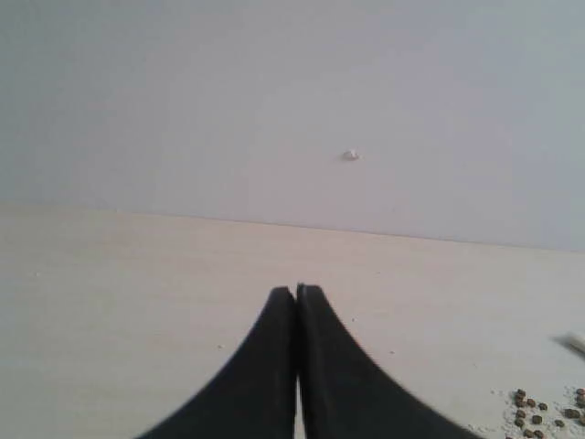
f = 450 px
Checking: how far is the plain grey-white wall near [182, 92] from my camera right now?
Answer:
59.6 centimeters
The surface at [291, 33] is how far from the camera?
Answer:
57.1 centimeters
The surface at [124, 238] closer than the surface at [555, 259]?
Answer:
yes
Which is farther out, the surface at [213, 333] or the surface at [24, 115]?
Answer:
the surface at [24, 115]
Report the point-to-point distance between the plain grey-white wall near [182, 92] and the surface at [379, 356].
Answer:
40.4 centimeters
